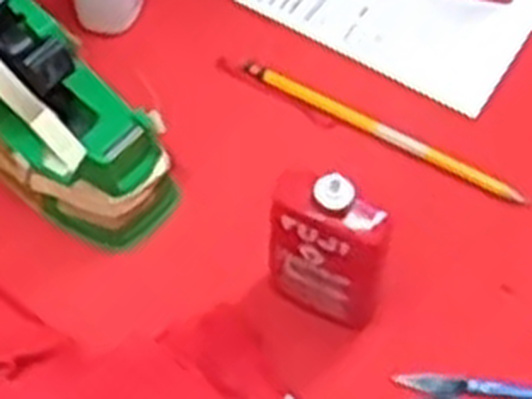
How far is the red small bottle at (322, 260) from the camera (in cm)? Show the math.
Endpoints: (337, 172), (337, 323)
Physical size ≈ 7.3 cm
Size in the image = 323 - 172 = 151 px
Focal length ≈ 1260 px
Distance = focal length * physical size / size in the image = 1260 * 7.3 / 151 = 60.9 cm
